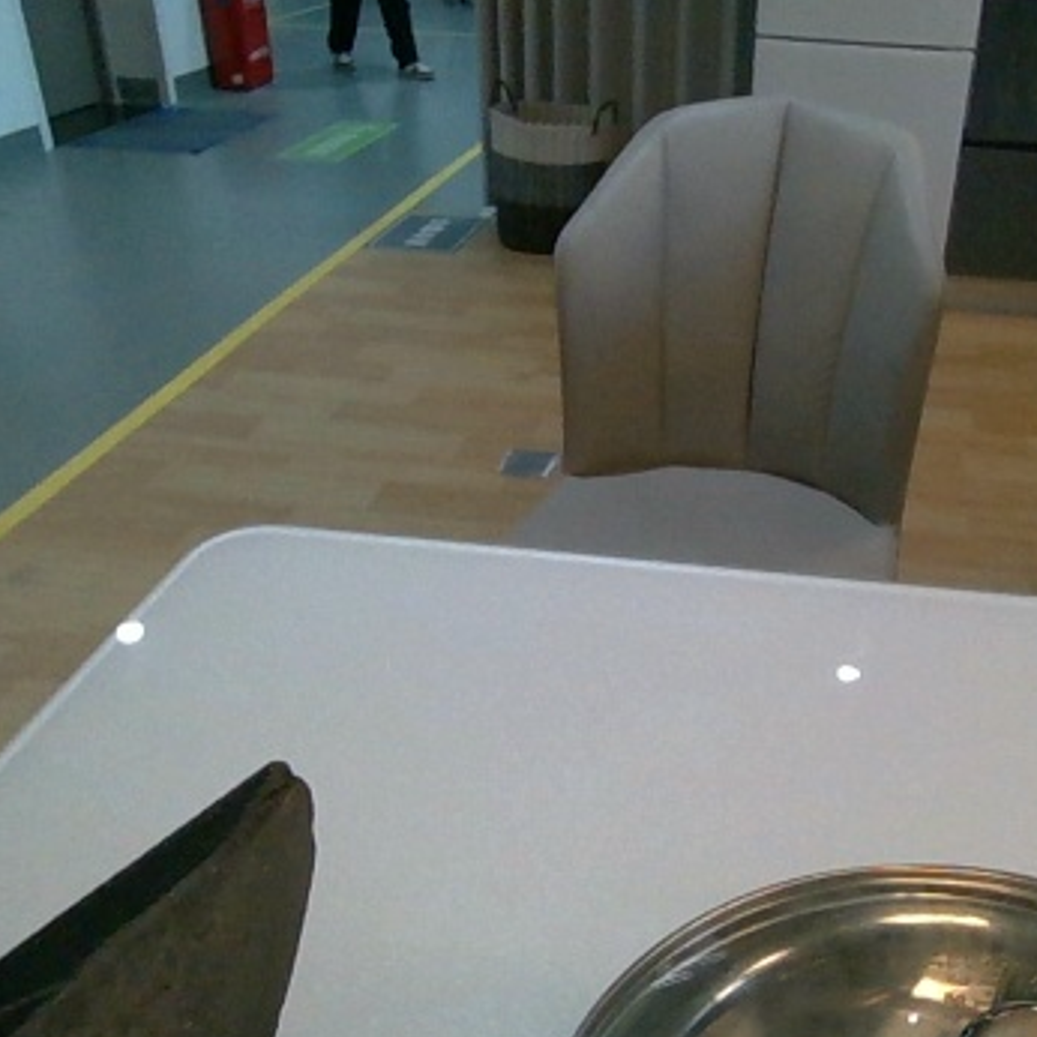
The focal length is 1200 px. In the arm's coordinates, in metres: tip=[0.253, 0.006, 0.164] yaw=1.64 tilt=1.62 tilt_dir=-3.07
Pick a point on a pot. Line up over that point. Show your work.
Pot: at (693, 1032)
Spot straight below the gripper: below the image
Offset right in the image ~ 0.000 m
Offset up in the image ~ 0.162 m
Image right, in the arm's axes = (cos(yaw), sin(yaw)) = (cos(1.64), sin(1.64)) = (-0.069, 0.998)
Image up, in the arm's axes = (-sin(yaw), cos(yaw)) = (-0.998, -0.069)
Move = offset right * image right + offset up * image up = 0.000 * (-0.069, 0.998) + 0.162 * (-0.998, -0.069) = (-0.162, -0.011) m
Goal = tip + move = (0.253, 0.006) + (-0.162, -0.011) = (0.091, -0.005) m
Distance to move = sqrt((-0.162)**2 + (-0.011)**2) = 0.162 m
Lined up already (within 0.02 m)? 0.162 >= 0.02, so no
